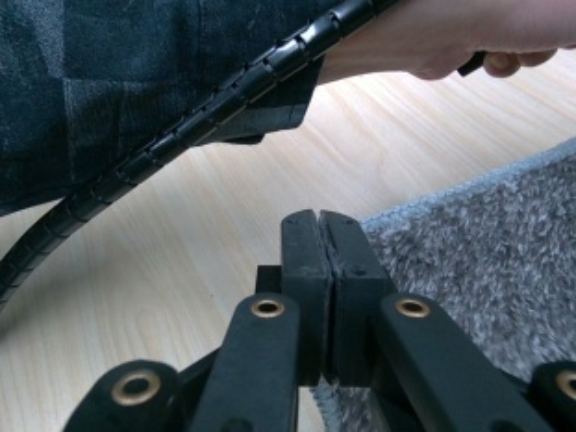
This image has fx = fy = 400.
Which is further into the scene, the surface at (234, 340) or the cloth at (536, 236)?
A) the cloth at (536, 236)
B) the surface at (234, 340)
A) the cloth at (536, 236)
Is it the surface at (212, 199) or the surface at (413, 329) that's closer to the camera?
A) the surface at (413, 329)
B) the surface at (212, 199)
A) the surface at (413, 329)
Okay, the surface at (97, 75) versus the surface at (369, 362): which one's closer to the camera?
A) the surface at (369, 362)
B) the surface at (97, 75)
A) the surface at (369, 362)
